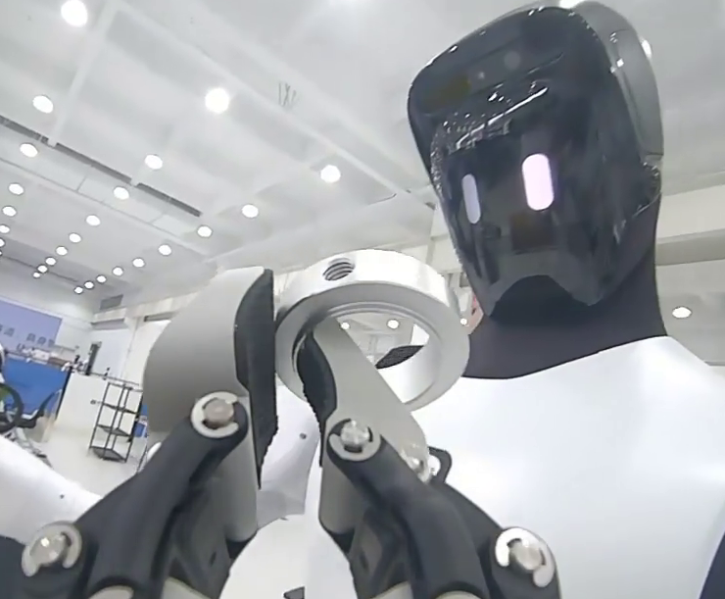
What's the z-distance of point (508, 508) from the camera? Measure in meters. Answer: 0.26 m
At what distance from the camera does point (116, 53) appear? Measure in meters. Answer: 5.06 m
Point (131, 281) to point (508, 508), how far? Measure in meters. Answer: 8.29 m
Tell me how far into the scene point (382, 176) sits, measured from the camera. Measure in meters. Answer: 5.91 m
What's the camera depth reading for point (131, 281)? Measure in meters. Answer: 7.51 m
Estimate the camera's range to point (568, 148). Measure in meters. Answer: 0.34 m
